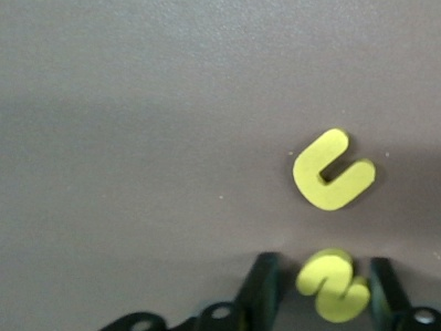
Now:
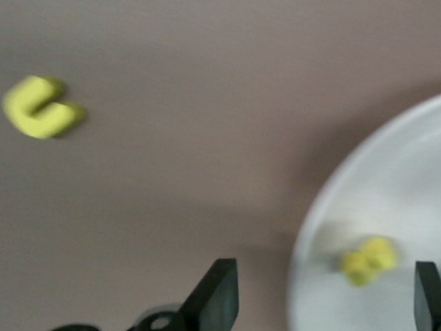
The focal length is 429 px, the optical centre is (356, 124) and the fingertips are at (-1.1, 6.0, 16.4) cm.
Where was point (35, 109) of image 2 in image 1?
[331, 172]
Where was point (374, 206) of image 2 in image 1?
out of view
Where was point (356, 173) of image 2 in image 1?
out of view
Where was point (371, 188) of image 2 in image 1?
out of view
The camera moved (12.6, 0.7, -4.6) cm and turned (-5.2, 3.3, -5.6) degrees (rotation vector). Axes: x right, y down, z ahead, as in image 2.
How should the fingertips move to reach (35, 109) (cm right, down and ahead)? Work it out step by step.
In image 1: (331, 172)
Lens distortion: small
Corrected for the turn = (331, 172) rotated by (5.2, -3.3, 5.6) degrees = (304, 129)
Shift in x = 304 − 35 = 269 px
Pixels from centre = 304 − 356 = -52 px
Depth = (focal length × move right − pixels from centre × move ahead) / shift = (429 × 12.6 − (-52) × (-4.6)) / 269 = (5405.4 − 239.2) / 269 = 5166.2 / 269 = 19.2 cm
Right of the camera = (x − centre x) × depth / focal length = (35 − 356) × 19.2 / 429 = -14.4 cm
Down from the camera = (y − centre y) × depth / focal length = (109 − 124) × 19.2 / 429 = -0.7 cm
Offset = (right, down, depth) − fingertips = (-14.4, -0.7, 19.2) − (-1.1, 6.0, 16.4) = (-13.3, -6.7, 2.8) cm
Would the fingertips close on that exact spot? no
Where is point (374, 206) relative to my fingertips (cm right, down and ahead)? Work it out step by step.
In image 1: out of view, so can't triangulate
Depth ≈ 19.5 cm
Right of the camera = (x − centre x) × depth / focal length = (374 − 356) × 19.5 / 429 = 0.8 cm
Down from the camera = (y − centre y) × depth / focal length = (206 − 124) × 19.5 / 429 = 3.7 cm
Offset = (right, down, depth) − fingertips = (0.8, 3.7, 19.5) − (-1.1, 6.0, 16.4) = (1.9, -2.3, 3.1) cm
Would the fingertips close on that exact spot? no
